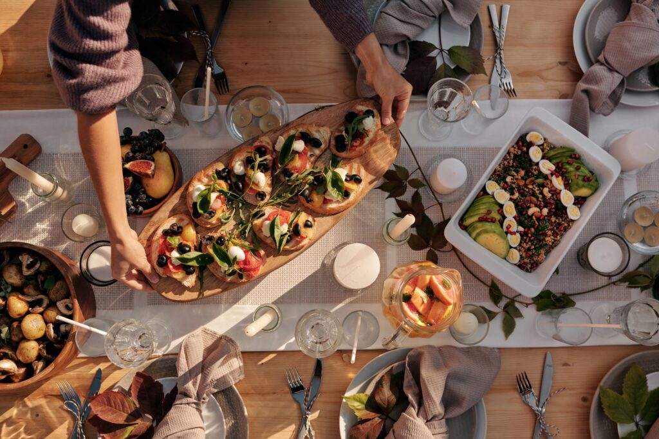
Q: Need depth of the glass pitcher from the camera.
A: 87.9 cm
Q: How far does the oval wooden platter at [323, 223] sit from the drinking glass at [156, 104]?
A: 36.2 cm
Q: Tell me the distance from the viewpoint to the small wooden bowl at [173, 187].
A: 90.9 cm
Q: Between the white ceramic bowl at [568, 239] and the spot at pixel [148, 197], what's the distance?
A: 70.1 cm
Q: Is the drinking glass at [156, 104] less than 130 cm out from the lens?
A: yes
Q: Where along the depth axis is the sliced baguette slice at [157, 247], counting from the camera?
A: 85.8 cm
